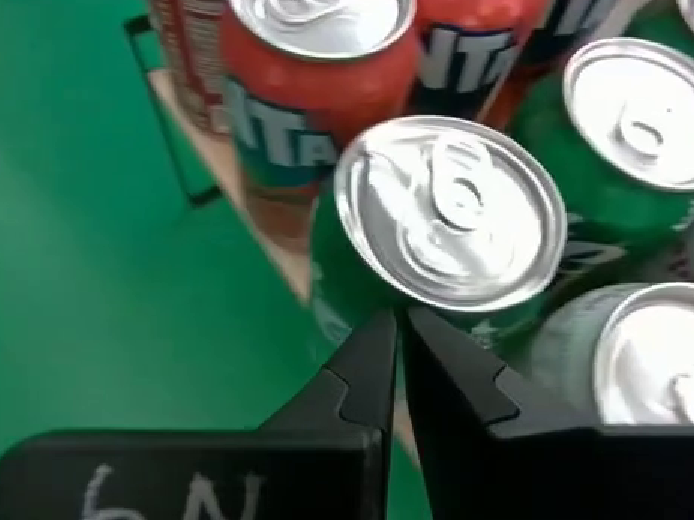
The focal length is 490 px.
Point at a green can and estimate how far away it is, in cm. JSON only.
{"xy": [628, 125], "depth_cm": 13.2}
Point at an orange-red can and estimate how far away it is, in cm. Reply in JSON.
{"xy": [320, 39], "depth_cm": 13.3}
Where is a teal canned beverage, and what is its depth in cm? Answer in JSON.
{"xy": [658, 354], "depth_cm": 10.6}
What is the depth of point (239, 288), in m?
0.378
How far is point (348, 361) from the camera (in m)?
0.076
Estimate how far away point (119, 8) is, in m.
0.479
